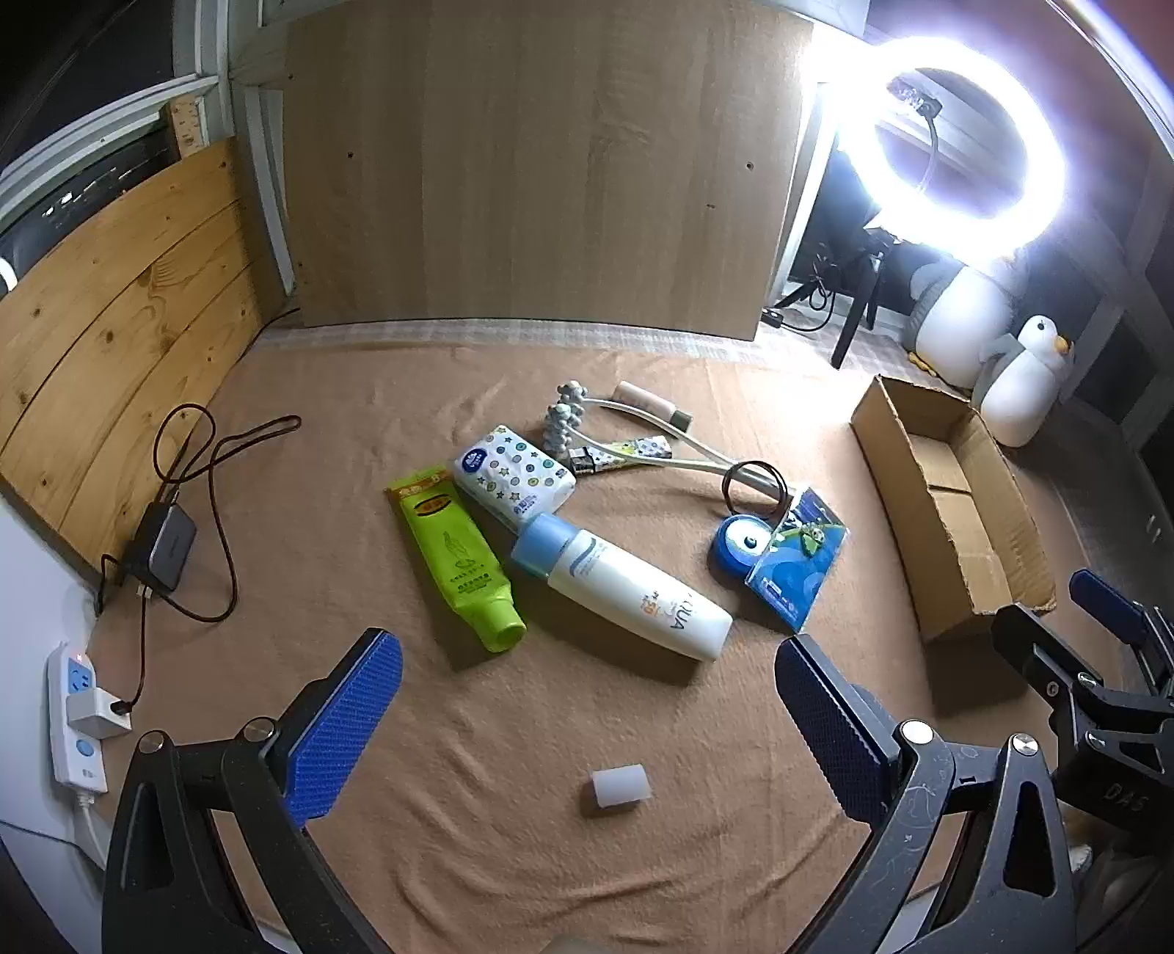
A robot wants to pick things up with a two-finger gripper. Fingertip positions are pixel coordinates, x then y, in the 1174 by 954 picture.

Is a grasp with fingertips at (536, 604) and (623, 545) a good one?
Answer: Yes

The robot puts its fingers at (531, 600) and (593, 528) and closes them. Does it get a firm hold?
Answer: Yes

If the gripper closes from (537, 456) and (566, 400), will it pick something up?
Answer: No

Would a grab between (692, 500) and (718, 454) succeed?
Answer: Yes

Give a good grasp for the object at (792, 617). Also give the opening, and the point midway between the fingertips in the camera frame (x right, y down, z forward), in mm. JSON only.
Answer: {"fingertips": [[700, 505], [707, 442]], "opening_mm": 69, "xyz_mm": [92, -24, 356]}

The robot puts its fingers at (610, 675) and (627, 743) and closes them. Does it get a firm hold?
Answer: No

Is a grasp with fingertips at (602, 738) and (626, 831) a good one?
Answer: Yes

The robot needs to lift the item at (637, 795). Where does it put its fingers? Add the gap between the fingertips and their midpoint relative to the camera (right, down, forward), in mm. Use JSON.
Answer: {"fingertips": [[611, 750], [627, 819]], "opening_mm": 44, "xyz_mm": [17, 162, 222]}

